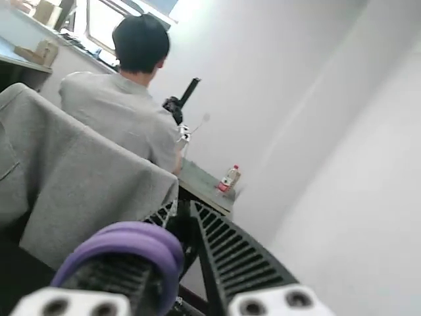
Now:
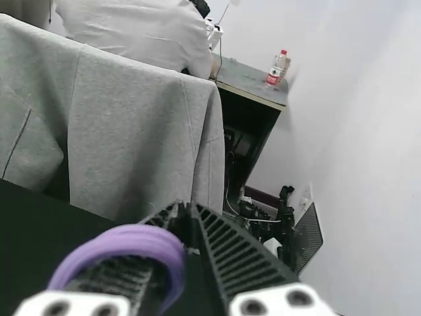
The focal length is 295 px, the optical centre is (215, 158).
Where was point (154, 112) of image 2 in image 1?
[124, 189]
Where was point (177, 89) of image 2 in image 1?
[146, 176]
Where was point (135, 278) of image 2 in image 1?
on the gripper
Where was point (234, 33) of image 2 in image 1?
[198, 142]
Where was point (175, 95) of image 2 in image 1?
[143, 179]
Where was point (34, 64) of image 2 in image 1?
[39, 131]
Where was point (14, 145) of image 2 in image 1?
out of view
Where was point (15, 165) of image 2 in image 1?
out of view
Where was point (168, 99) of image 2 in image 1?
[139, 182]
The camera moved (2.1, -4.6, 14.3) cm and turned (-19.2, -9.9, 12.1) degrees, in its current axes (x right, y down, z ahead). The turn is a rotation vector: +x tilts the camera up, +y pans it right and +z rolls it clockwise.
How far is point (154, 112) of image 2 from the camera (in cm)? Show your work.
Match in image 1: (124, 189)
Lens distortion: small
With the camera's turn undone = (124, 189) rotated by (19.2, 9.9, -12.1) degrees = (175, 103)
Disparity in x = 175 - 154 = 21 px
Pixels from centre = 175 - 215 = -40 px
Depth = (focal length * move right - pixels from centre * move ahead) / disparity = (295 * 2.1 - (-40) * 14.3) / 21 = (619.5 - (-572)) / 21 = 1191.5 / 21 = 56.7 cm
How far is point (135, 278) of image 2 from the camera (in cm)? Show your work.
Match in image 1: it moves with the camera, so can't triangulate
Depth ~ 8.7 cm
